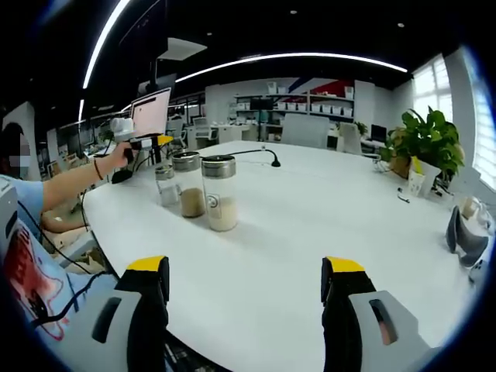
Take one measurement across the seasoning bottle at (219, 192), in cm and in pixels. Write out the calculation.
True size: about 4.8 cm
Edges: (204, 193), (234, 192)
Size in the image = sqrt((234 - 204)^2 + (193 - 192)^2) = 30 px
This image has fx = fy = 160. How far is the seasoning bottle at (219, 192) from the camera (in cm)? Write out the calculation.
Depth = focal length * true size / size in the image = 160 * 4.8 / 30 = 25.6 cm
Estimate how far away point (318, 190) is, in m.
0.43
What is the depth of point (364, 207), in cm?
33.5
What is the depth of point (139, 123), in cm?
70.3
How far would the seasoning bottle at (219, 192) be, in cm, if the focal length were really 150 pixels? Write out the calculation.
Depth = focal length * true size / size in the image = 150 * 4.8 / 30 = 24.0 cm
